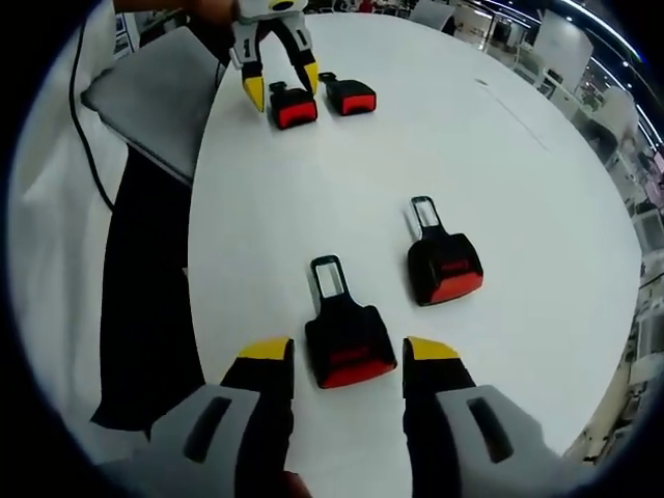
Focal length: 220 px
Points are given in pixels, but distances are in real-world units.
**Point (x=321, y=224) from point (x=340, y=211), distance?**
Approximately 2.2 centimetres.

**camera to point (x=434, y=232) distance pls**
Approximately 16.8 centimetres.

**Determine whether point (x=321, y=224) or point (x=421, y=122) is closer to the camera.**
Point (x=321, y=224).

